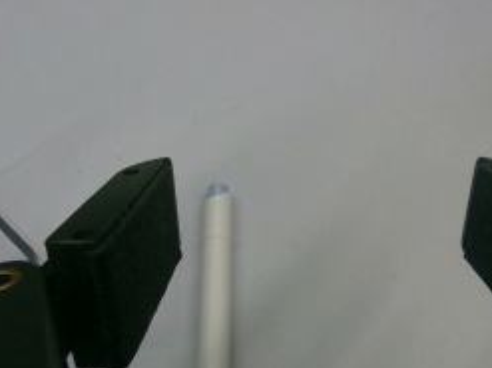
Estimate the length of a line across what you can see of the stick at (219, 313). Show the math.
Actual size ≈ 1.4 cm
Opposite edges: (200, 313), (232, 313)
Size in the image = 232 − 200 = 32 px
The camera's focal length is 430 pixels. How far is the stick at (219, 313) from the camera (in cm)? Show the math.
Depth = focal length × actual size / size in the image = 430 × 1.4 / 32 = 18.8 cm
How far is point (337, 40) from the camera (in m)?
0.278
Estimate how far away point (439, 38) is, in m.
0.289
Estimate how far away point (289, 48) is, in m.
0.271
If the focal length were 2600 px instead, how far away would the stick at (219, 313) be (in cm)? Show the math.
Depth = focal length × actual size / size in the image = 2600 × 1.4 / 32 = 113.7 cm
